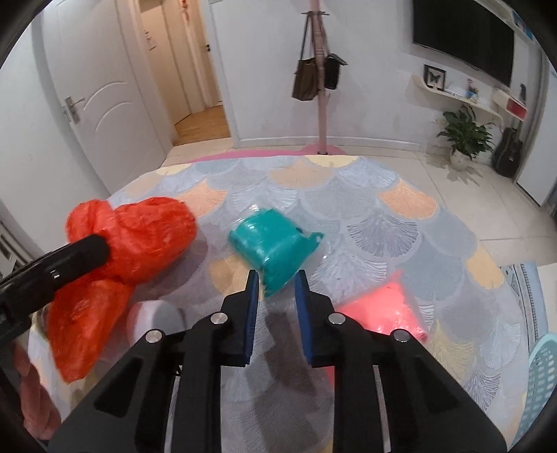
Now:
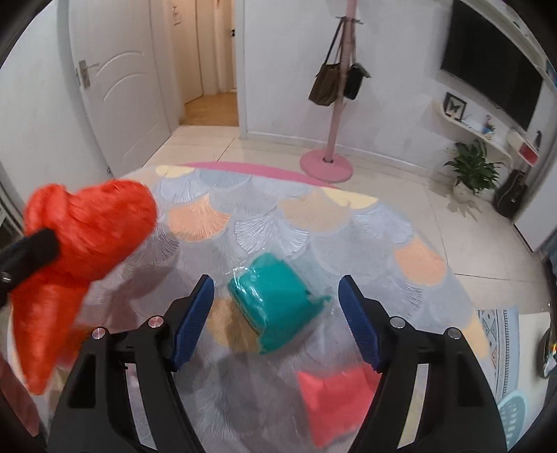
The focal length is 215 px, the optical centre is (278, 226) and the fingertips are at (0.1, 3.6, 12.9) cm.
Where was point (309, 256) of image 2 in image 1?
[300, 209]
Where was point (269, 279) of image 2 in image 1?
[263, 225]
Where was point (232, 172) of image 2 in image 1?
[224, 159]
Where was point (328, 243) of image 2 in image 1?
[316, 195]
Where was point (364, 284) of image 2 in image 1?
[356, 224]
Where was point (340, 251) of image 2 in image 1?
[328, 200]
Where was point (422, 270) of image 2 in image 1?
[412, 207]
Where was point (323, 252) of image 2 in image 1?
[312, 203]
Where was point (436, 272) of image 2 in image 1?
[427, 207]
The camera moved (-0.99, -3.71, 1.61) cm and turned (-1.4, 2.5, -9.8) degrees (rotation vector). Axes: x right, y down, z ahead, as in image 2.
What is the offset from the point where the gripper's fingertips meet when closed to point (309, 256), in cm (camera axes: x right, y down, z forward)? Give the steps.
Same point in image 1: (300, 209)
Lens distortion: small
With the camera's turn undone = (300, 209) rotated by (1.4, -2.5, 9.8) degrees = (294, 207)
Shift in y = 207 - 256 = -49 px
Pixels from centre = 207 - 226 = -19 px
Depth = (focal length * move down - pixels from centre * move ahead) / shift = (215 * (-3.71) - (-19) * 1.61) / (-49) = (-797.65 - (-30.59)) / (-49) = -767.06 / (-49) = 15.7 cm
Right of the camera = (x - centre x) * depth / focal length = (309 - 278) * 15.7 / 215 = 2.3 cm
Down from the camera = (y - centre y) * depth / focal length = (256 - 226) * 15.7 / 215 = 2.2 cm
From the fingertips = (right, down, depth) - fingertips = (2.3, 2.2, 15.7) - (0.1, 3.6, 12.9) = (2.2, -1.4, 2.8) cm
Between the fingers? no
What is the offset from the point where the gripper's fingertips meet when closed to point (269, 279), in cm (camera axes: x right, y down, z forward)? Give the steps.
Same point in image 1: (263, 225)
Lens distortion: small
With the camera's turn undone = (263, 225) rotated by (1.4, -2.5, 9.8) degrees = (254, 216)
Shift in y = 216 - 279 = -63 px
Pixels from centre = 216 - 226 = -10 px
Depth = (focal length * move down - pixels from centre * move ahead) / shift = (215 * (-3.71) - (-10) * 1.61) / (-63) = (-797.65 - (-16.1)) / (-63) = -781.55 / (-63) = 12.4 cm
Right of the camera = (x - centre x) * depth / focal length = (269 - 278) * 12.4 / 215 = -0.5 cm
Down from the camera = (y - centre y) * depth / focal length = (279 - 226) * 12.4 / 215 = 3.1 cm
From the fingertips = (right, down, depth) - fingertips = (-0.5, 3.1, 12.4) - (0.1, 3.6, 12.9) = (-0.6, -0.5, -0.5) cm
Between the fingers? yes
